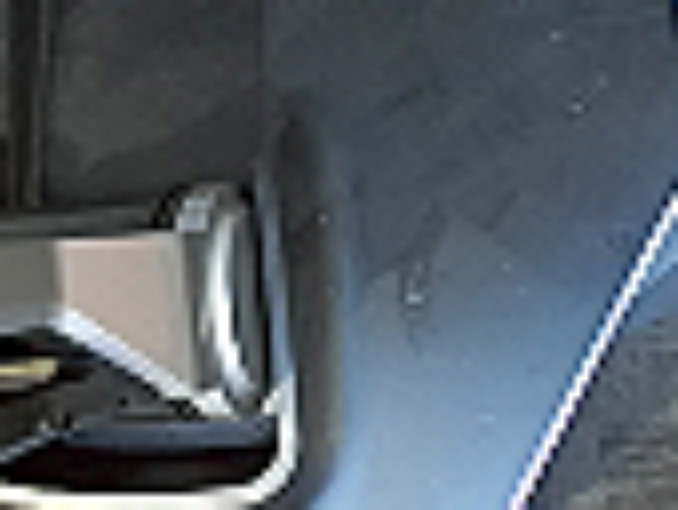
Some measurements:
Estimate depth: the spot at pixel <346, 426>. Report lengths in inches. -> 15.4 in
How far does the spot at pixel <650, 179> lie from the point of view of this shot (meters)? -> 0.368 m
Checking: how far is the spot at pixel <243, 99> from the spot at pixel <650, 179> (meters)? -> 0.247 m
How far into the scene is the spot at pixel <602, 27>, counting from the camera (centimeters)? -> 37.8 cm
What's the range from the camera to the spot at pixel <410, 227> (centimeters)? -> 39.3 cm
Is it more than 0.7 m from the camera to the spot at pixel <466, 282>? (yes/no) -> no
